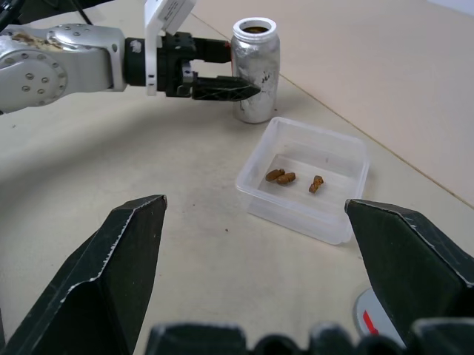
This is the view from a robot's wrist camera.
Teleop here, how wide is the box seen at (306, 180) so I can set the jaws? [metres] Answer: 0.115 metres.
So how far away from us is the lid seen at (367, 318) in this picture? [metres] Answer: 0.220 metres.
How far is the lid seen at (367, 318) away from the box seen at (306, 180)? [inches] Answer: 5.4 inches.
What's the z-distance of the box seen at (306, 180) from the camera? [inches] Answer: 12.1 inches.
